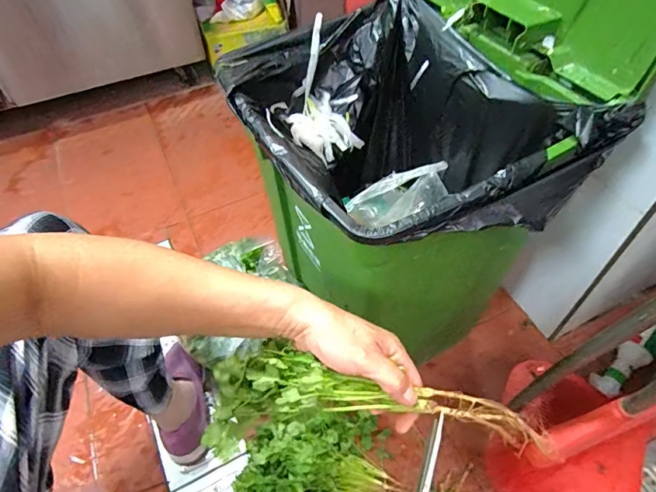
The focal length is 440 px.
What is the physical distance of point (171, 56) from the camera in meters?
1.450

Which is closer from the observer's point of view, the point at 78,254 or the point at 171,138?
the point at 78,254

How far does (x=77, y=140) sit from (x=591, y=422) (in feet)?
5.210

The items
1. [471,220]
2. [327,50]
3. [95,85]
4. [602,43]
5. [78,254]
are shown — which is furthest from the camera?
[95,85]

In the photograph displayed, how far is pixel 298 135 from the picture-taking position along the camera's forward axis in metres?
0.645

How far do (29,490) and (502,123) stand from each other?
28.84 inches

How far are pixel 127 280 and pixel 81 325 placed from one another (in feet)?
0.161

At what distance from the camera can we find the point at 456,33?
611 mm

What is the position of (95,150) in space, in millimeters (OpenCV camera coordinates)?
(-765, -316, 1435)

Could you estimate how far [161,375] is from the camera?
2.308ft

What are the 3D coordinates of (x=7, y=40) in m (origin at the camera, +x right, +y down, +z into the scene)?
(-0.906, -0.580, 1.231)

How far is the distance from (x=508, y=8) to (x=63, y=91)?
138.3cm

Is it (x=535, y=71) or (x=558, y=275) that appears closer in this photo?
(x=535, y=71)

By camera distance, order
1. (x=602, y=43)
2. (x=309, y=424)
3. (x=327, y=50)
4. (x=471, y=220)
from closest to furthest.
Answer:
(x=471, y=220)
(x=602, y=43)
(x=327, y=50)
(x=309, y=424)

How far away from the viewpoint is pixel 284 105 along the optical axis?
64.7 centimetres

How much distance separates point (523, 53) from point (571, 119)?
14.0 cm

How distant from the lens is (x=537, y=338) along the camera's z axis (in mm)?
931

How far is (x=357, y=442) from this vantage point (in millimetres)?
811

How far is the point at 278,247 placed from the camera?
85.9 cm

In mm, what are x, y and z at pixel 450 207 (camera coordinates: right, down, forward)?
(117, -37, 418)

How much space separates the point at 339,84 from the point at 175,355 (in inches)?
24.30

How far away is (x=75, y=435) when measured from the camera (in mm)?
832

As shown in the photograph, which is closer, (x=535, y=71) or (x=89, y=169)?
(x=535, y=71)
